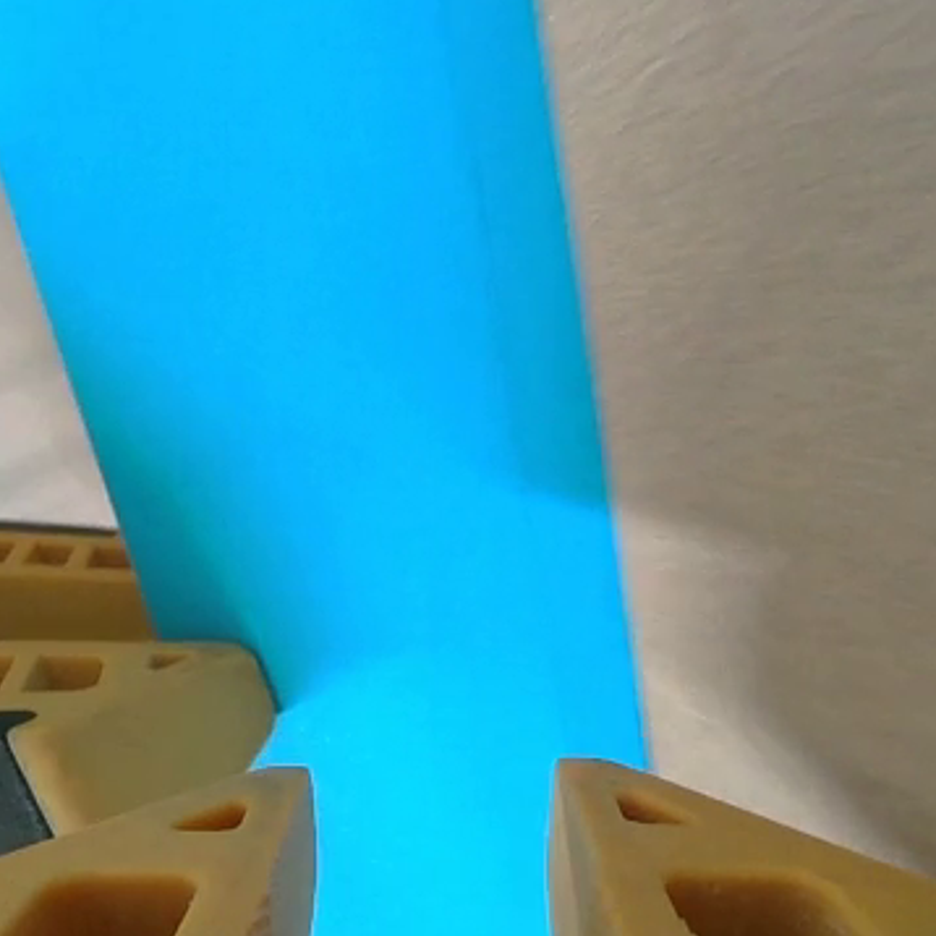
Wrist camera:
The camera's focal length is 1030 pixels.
- Report the horizontal and vertical correction that brings the gripper in line with the paper at column 330, row 341. Use cm. Positive means right and down.
= -1.3, -2.8
- How far forward, along the gripper's axis, is the paper at column 330, row 341 from the tips of the jaws (cm)?
= 4.4
